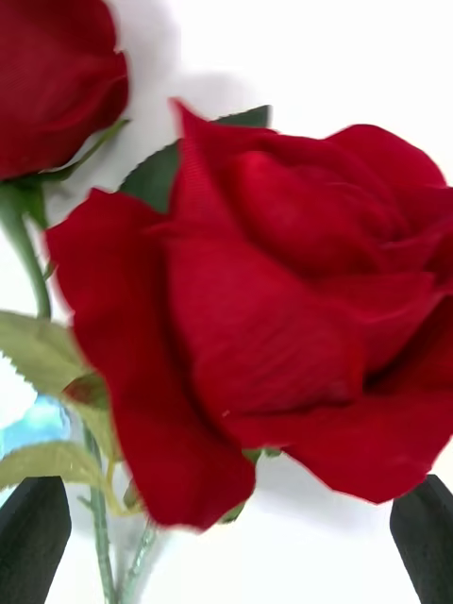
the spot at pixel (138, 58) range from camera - 0.111m
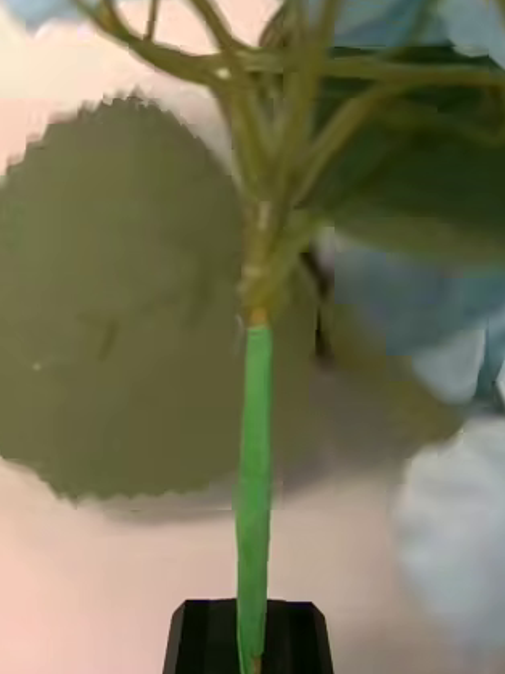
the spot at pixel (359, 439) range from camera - 0.185m
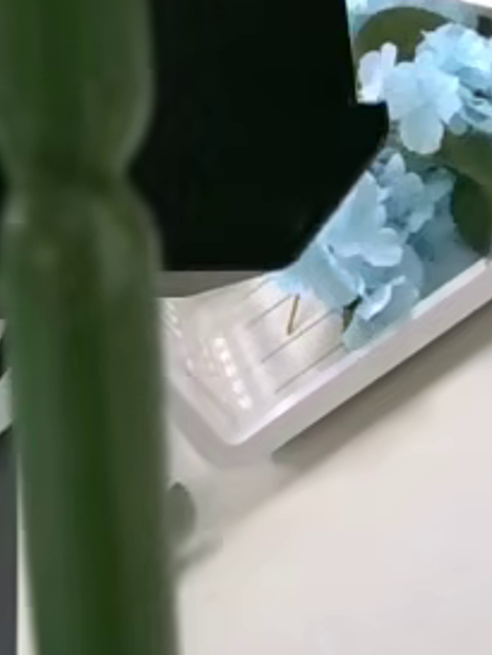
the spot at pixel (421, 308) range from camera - 0.611m
